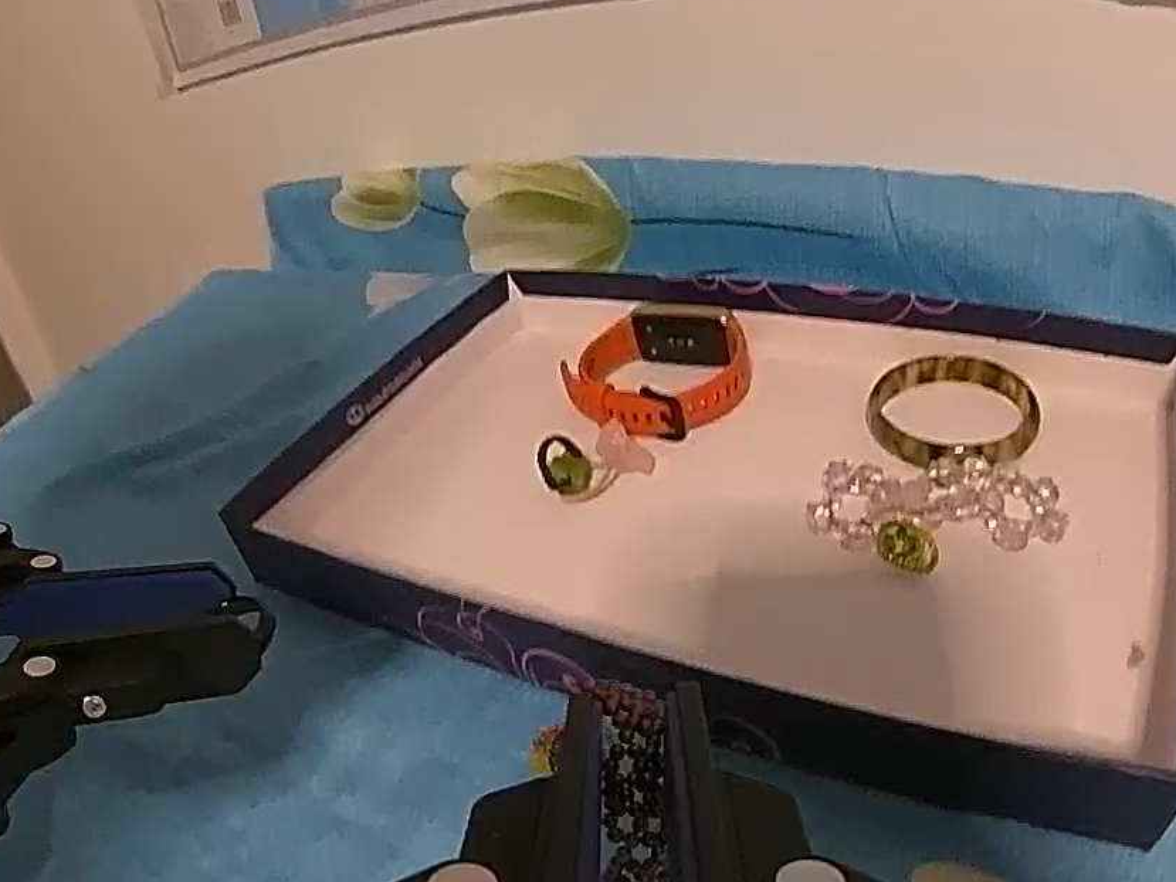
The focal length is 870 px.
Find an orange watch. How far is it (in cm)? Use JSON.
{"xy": [656, 333], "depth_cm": 34.9}
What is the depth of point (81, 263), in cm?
91.8
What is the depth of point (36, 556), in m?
0.178
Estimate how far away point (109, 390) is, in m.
0.461
